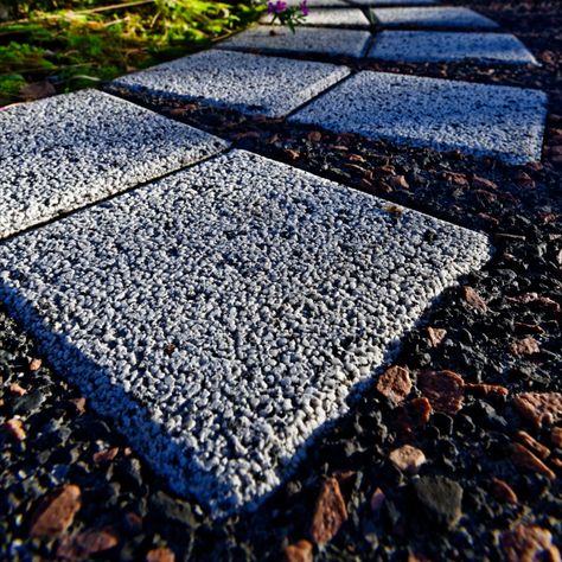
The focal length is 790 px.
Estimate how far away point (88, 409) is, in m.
0.651
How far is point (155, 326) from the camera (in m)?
0.696
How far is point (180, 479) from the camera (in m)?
0.613
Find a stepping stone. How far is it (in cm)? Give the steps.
Pixel: (435, 114)
Opposite edges: (298, 112), (542, 126)
Span in pixels = sqrt((542 - 298)^2 + (126 - 112)^2) = 244 px
Physical span: about 31.0 cm
Distance = focal length * physical span / span in pixels = 790 * 31.0 / 244 = 100.4 cm
